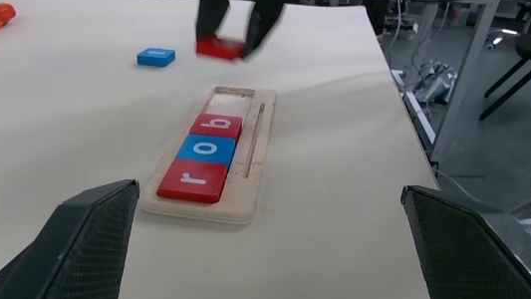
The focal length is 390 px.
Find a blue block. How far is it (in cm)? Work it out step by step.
Pixel: (153, 57)
Edges: (137, 57), (174, 57)
Size in the image = 174 − 137 = 37 px
Real size ≈ 3.4 cm
Distance from the camera = focal length × real size / size in the image = 390 × 3.4 / 37 = 35.8 cm
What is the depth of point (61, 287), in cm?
6.0
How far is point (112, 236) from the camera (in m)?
0.082
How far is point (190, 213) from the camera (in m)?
0.187
